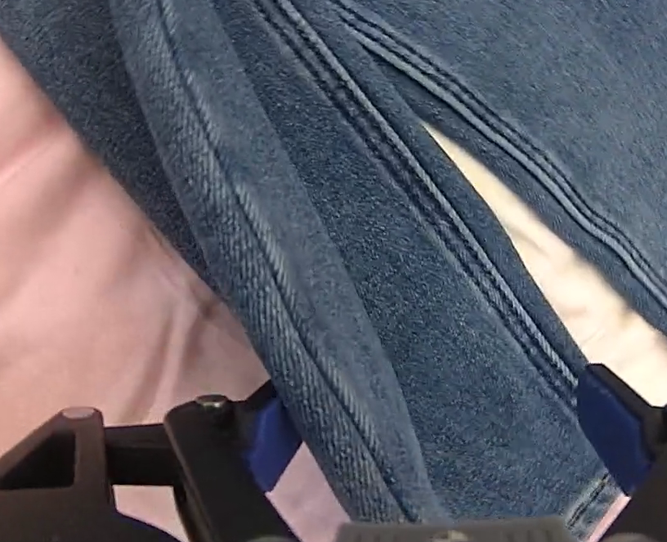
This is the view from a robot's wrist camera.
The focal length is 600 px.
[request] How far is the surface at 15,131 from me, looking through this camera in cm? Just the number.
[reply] 19.0
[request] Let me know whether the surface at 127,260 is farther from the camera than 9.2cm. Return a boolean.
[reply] True
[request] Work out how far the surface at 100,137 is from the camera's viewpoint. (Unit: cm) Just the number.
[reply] 19.1
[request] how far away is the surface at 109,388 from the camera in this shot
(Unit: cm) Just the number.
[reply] 19.5
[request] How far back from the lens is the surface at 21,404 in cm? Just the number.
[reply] 18.7
